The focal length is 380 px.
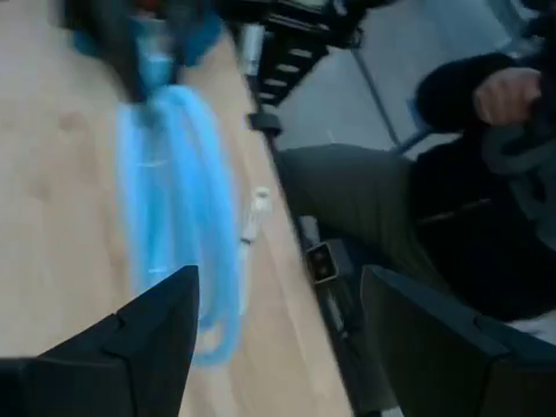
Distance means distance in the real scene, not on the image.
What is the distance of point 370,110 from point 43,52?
1.77 metres

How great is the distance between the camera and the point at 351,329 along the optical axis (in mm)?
471

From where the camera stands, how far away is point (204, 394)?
1.123 feet

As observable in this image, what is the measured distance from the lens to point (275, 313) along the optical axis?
422 millimetres

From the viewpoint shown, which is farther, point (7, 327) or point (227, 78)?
point (227, 78)

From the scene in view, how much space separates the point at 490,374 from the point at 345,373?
0.42 meters

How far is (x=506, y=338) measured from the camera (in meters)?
0.07

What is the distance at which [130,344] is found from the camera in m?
0.06

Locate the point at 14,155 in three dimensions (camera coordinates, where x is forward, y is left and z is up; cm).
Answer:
(33.0, 24.8, 5.0)

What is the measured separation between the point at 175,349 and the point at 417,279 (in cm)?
86.5

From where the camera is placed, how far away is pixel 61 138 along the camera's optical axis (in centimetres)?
36.3

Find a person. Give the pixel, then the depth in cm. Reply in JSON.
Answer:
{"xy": [473, 187], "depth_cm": 83.3}

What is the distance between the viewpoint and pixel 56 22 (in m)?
0.41

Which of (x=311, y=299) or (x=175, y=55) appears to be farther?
(x=311, y=299)

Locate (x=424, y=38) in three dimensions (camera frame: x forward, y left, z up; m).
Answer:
(2.561, -0.954, 1.115)

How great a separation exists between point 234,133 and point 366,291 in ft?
1.37

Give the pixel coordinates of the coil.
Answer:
(177,197)

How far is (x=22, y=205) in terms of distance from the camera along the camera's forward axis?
1.041 feet

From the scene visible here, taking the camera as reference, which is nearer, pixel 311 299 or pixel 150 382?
pixel 150 382
